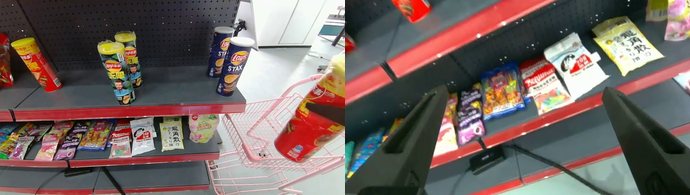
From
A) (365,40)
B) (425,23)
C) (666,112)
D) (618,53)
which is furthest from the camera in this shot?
(666,112)

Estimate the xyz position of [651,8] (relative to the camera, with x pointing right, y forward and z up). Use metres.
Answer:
(0.454, 0.708, 0.300)

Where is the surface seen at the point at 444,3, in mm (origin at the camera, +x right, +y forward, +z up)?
(-173, 476, 220)

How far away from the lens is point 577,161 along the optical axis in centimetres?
95.1

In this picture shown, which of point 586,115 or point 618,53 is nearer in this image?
point 618,53

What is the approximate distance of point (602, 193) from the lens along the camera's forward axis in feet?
3.01

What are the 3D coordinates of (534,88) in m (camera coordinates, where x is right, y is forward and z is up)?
(0.060, 0.719, 0.030)

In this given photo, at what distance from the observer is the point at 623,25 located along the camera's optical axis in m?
0.74

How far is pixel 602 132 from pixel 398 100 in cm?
96.8

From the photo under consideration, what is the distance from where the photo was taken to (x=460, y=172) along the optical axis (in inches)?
44.13

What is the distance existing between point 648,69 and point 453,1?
0.60 meters

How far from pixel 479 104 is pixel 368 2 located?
1.564 ft

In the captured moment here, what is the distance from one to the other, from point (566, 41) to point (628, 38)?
0.667 feet

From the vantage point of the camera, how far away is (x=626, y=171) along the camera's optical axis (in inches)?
37.11

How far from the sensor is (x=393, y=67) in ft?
1.38

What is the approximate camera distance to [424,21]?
0.46 meters

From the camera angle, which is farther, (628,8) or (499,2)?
(628,8)

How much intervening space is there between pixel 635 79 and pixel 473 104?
1.887 feet

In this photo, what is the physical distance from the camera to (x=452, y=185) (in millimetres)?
1099

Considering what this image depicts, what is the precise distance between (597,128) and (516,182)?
1.587 feet

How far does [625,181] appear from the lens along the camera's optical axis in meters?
0.92

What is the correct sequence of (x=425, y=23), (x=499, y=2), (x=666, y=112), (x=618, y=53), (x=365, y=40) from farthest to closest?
(x=666, y=112)
(x=618, y=53)
(x=365, y=40)
(x=425, y=23)
(x=499, y=2)

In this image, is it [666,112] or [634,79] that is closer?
[634,79]
